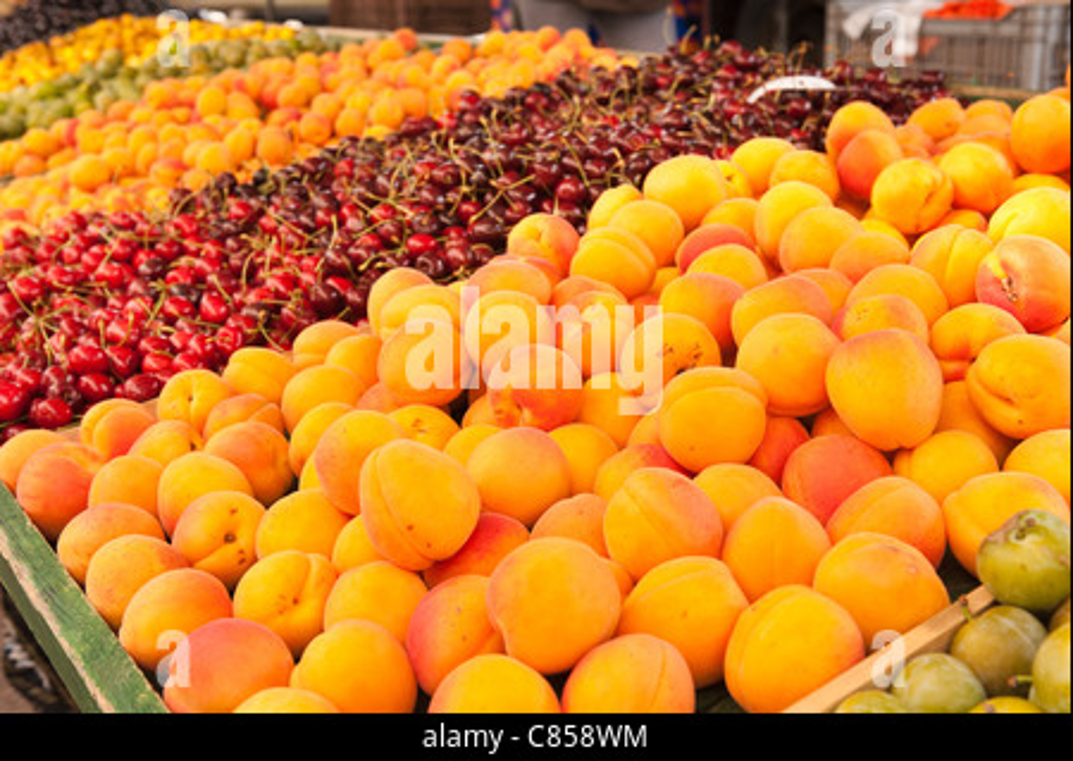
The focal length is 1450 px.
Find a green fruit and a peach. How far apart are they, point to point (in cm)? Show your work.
Green fruit: at (1000, 647), depth ≈ 51.6 cm
Peach: at (790, 647), depth ≈ 53.6 cm
Gap in the image plane ≈ 7.1 cm
Depth gap = 53.6 − 51.6 = 2.0 cm
Total distance = √(gap in the image plane² + depth gap²) = √(7.1² + 2.0²) = 7.4 cm
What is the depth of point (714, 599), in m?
0.564
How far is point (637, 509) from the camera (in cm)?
59.7
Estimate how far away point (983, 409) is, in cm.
64.4
